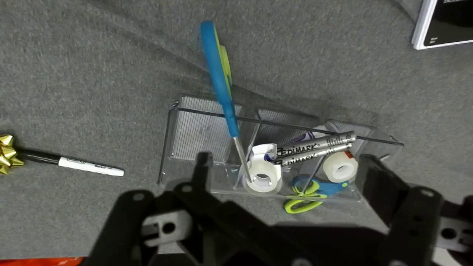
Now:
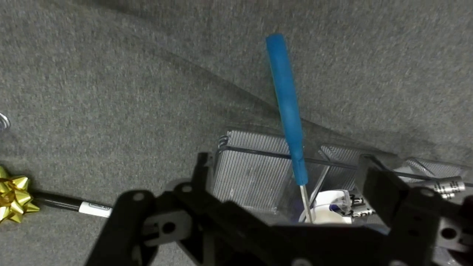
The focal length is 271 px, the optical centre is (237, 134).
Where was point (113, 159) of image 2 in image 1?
[86, 120]
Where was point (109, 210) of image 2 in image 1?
[85, 164]
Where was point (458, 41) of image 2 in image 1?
[358, 27]
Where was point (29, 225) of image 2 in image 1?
[14, 178]
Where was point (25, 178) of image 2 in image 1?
[9, 136]
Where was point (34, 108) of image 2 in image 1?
[15, 76]
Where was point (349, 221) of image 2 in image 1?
[279, 168]
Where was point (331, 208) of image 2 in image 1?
[265, 159]
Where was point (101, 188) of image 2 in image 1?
[77, 146]
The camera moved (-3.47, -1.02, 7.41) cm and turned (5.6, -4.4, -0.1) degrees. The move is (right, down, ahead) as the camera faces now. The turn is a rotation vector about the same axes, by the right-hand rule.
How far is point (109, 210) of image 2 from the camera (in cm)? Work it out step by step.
In image 1: (85, 164)
Lens distortion: small
Without the rotation = (85, 164) rotated by (-5.6, 4.4, 0.1) degrees = (109, 189)
Disparity in y = 189 - 210 = -21 px
Pixels from centre = 189 - 134 = 55 px
Depth = (focal length × move down - pixels from centre × move ahead) / disparity = (271 × (-1.02) - 55 × 7.41) / (-21) = (-276.42 - 407.55) / (-21) = -683.97 / (-21) = 32.6 cm
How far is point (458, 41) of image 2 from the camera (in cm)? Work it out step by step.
In image 1: (358, 27)
Lens distortion: small
Without the rotation = (358, 27) rotated by (-5.6, 4.4, 0.1) degrees = (379, 53)
Disparity in x = 379 - 458 = -79 px
Pixels from centre = 379 - 237 = 142 px
Depth = (focal length × move right - pixels from centre × move ahead) / disparity = (271 × (-3.47) - 142 × 7.41) / (-79) = (-940.37 - 1052.22) / (-79) = -1992.59 / (-79) = 25.2 cm
